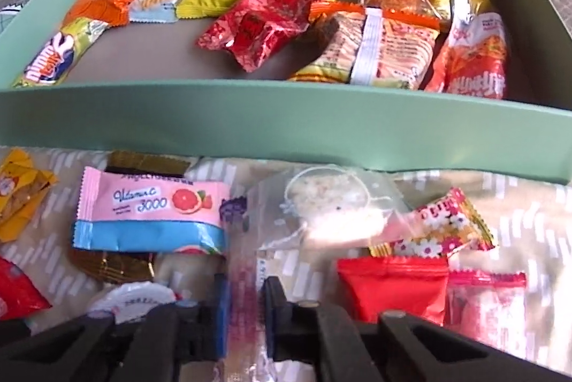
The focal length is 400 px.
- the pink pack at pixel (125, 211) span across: 3.6 cm.
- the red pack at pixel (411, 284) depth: 15.2 cm.
